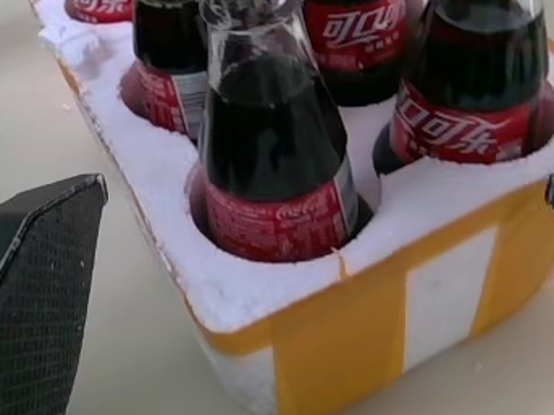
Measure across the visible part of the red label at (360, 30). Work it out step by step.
Physical size ≈ 2.5 cm
Edge pixels: (355, 5), (367, 67)
Size in pixels = √((367 - 355)² + (67 - 5)²) = 63 px
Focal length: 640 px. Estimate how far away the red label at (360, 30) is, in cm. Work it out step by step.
Depth = focal length · physical size / size in pixels = 640 · 2.5 / 63 = 25.4 cm
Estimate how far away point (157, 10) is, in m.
0.23
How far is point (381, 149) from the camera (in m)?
0.23
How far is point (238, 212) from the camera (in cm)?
18.8
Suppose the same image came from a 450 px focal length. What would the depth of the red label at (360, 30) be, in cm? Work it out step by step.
Depth = focal length · physical size / size in pixels = 450 · 2.5 / 63 = 17.9 cm
